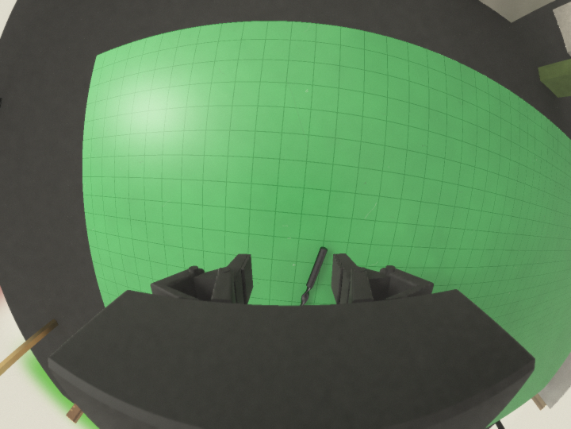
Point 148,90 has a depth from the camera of 0.153 meters.
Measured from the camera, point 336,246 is 0.175 meters away.
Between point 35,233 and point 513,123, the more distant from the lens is point 35,233.
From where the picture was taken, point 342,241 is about 0.174 meters away.
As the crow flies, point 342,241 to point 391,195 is 0.054 meters.
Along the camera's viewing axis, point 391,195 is 0.164 meters out.
